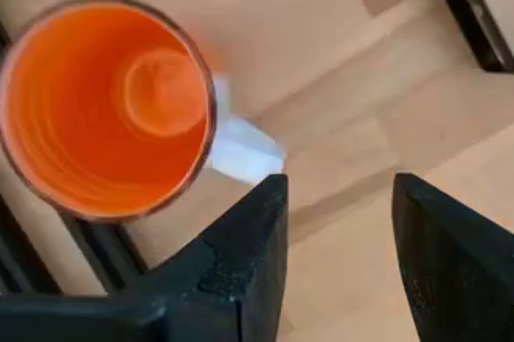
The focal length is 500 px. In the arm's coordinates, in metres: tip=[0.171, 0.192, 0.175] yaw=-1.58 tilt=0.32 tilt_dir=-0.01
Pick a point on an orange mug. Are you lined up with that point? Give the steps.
Orange mug: at (117, 120)
Going straight down, the gripper lands at: (310, 130)
Error right in the picture: about -0.104 m
Error up in the picture: about 0.007 m
Picture right, in the arm's axes = (cos(yaw), sin(yaw)) = (cos(-1.58), sin(-1.58)) = (-0.009, -1.000)
Picture up, in the arm's axes = (-sin(yaw), cos(yaw)) = (1.000, -0.009)
Move = error right * picture right + error up * picture up = -0.104 * (-0.009, -1.000) + 0.007 * (1.000, -0.009) = (0.008, 0.104) m
Goal = tip + move = (0.171, 0.192) + (0.008, 0.104) = (0.179, 0.296) m
Distance to move = sqrt(0.008^2 + 0.104^2) = 0.104 m
Lined up (within 0.02 m)? 0.104 >= 0.02, so no
